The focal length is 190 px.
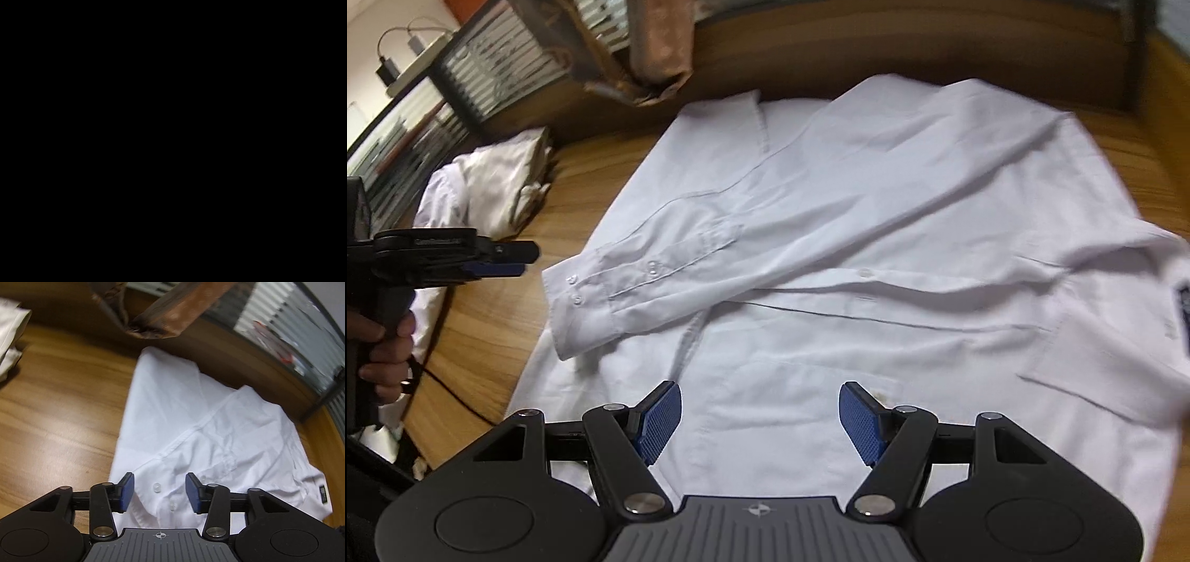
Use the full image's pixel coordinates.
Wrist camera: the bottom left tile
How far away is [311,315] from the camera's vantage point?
1.069 feet

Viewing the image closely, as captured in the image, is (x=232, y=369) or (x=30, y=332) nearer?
(x=30, y=332)

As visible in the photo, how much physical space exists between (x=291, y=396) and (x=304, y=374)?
0.278 ft

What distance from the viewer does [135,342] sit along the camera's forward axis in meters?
0.389

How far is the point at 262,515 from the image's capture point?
6.6 centimetres

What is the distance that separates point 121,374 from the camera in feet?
1.098

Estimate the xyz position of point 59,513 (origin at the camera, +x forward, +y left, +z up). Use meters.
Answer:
(0.064, 0.047, -0.038)

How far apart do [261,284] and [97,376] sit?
375 mm

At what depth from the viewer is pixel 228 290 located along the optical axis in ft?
0.998

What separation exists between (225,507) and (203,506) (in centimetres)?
2.2

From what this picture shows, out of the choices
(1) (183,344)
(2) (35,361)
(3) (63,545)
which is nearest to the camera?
(3) (63,545)

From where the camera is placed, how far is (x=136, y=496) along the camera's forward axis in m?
0.205

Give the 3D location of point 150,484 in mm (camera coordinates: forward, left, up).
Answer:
(214, 25, -73)

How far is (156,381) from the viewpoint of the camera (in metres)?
0.340

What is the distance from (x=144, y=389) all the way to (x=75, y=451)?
0.151m

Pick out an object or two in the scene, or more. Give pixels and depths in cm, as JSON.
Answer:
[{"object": "buttoned cuff", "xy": [163, 497], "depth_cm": 20.8}]

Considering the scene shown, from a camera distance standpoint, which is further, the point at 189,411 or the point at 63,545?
the point at 189,411

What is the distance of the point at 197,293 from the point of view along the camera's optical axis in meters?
0.285
